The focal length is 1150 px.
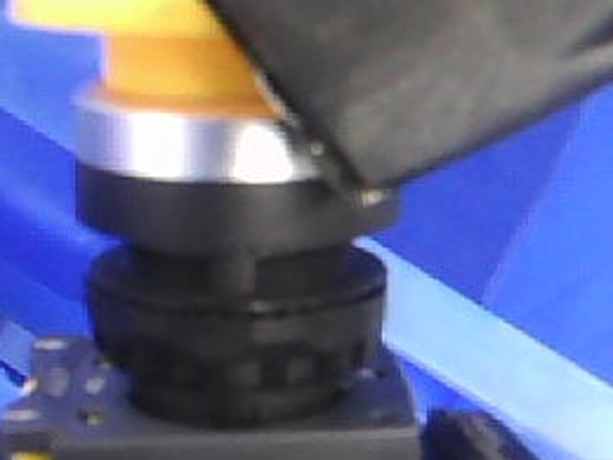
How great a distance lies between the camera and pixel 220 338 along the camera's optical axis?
94 millimetres

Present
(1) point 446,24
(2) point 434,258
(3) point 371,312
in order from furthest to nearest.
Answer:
(2) point 434,258
(3) point 371,312
(1) point 446,24

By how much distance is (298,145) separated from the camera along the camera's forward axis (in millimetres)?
90

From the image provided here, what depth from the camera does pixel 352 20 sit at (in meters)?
0.081

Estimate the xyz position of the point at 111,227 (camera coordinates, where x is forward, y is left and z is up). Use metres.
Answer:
(0.096, 0.016, 0.000)

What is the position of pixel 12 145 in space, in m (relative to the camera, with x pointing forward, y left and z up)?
(0.189, 0.049, 0.014)

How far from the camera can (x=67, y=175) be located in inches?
7.49

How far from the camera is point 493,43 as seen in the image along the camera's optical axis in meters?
0.080

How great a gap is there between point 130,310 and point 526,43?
3.9cm

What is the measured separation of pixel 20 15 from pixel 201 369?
32 millimetres

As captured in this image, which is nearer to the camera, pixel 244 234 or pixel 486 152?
pixel 244 234

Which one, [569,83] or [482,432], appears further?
[482,432]

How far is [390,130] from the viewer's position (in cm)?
8.4

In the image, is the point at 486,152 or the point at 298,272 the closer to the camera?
the point at 298,272

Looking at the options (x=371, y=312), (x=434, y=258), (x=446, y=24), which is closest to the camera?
(x=446, y=24)

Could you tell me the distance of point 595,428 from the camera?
185 mm

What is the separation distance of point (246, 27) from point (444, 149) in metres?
0.017

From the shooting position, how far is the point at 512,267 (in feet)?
1.202

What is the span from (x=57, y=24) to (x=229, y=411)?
3.5cm

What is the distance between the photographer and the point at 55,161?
18.8 cm

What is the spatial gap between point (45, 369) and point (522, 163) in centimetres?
30.5

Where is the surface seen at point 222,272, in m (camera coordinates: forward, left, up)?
(0.094, 0.007, -0.003)

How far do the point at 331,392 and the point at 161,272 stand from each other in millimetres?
18
